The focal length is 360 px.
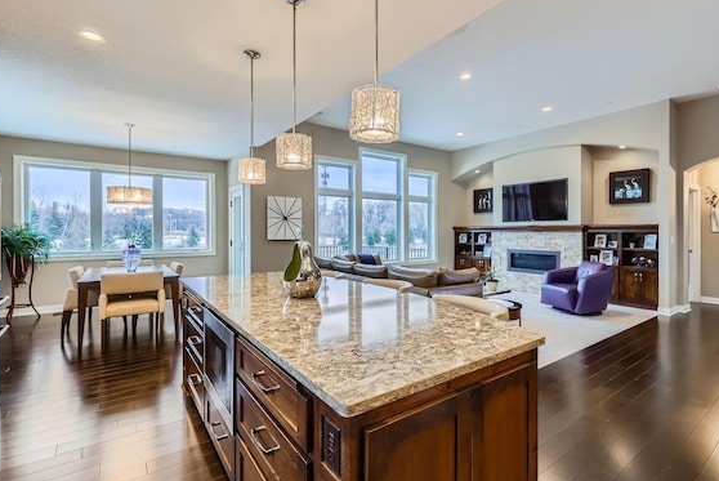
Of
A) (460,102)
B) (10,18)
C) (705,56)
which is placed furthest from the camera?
(460,102)

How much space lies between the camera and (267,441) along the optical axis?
129 centimetres

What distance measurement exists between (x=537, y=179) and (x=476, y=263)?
254cm

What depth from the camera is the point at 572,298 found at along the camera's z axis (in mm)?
5463

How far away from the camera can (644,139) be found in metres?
5.94

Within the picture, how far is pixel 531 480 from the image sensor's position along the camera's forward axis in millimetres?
1311

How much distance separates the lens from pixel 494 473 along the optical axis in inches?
46.6

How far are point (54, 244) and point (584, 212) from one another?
939cm

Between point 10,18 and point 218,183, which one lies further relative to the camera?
point 218,183

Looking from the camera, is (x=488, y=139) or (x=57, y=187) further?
(x=488, y=139)

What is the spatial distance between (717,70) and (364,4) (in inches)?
207

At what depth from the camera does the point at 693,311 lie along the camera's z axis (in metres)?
5.83

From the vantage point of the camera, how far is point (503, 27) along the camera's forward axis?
11.7ft

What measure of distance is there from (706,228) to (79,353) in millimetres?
9871

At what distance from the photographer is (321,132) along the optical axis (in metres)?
7.28

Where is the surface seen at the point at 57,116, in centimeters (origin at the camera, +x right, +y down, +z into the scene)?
(-379, -156, 472)

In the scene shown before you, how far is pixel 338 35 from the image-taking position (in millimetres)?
2643

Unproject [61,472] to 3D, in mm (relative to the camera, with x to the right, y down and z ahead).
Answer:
(-1623, 1267, 2036)

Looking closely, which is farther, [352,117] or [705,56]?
[705,56]

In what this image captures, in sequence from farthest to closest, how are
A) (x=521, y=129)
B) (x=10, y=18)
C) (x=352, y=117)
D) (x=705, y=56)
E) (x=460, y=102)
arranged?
(x=521, y=129), (x=460, y=102), (x=705, y=56), (x=10, y=18), (x=352, y=117)

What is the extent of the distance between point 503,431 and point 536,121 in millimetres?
6972

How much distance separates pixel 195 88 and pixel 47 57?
1.10 m

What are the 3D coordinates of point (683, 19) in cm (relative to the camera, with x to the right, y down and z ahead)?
(316, -215, 344)
